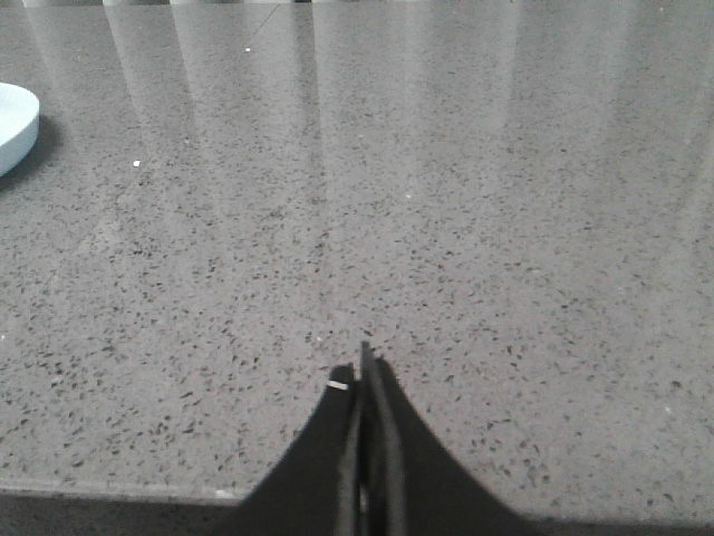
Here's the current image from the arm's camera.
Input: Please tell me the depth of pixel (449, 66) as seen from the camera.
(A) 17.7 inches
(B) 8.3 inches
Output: A
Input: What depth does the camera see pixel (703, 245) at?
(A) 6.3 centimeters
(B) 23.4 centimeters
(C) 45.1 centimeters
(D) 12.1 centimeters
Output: B
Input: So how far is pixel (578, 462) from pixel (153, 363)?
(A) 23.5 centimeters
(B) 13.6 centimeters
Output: B
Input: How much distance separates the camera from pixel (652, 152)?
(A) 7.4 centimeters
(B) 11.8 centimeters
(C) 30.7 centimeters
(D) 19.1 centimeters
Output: C
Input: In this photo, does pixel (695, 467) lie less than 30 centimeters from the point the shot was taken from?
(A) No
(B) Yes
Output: B
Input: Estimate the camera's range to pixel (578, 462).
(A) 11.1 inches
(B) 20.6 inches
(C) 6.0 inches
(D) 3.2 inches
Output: C
